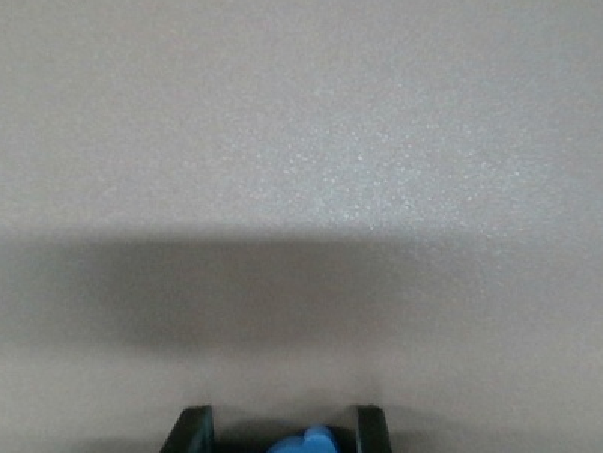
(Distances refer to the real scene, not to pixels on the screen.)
### Please estimate how far point (597,249) lies from point (26,337).
0.155 m

### How far is point (369,143) from me, looking through this camera?
0.156 m

### Report the depth value at point (26,337).
0.157 m

### Depth reading at point (83,309)?
0.157 m

### Is point (597,249) less than 0.084 m from the camera? Write 1 for yes and 0 for no.
0

### What's the z-distance of point (358,57) from the camera?
0.156 m

### distance from camera to point (587,410)?
0.153 m

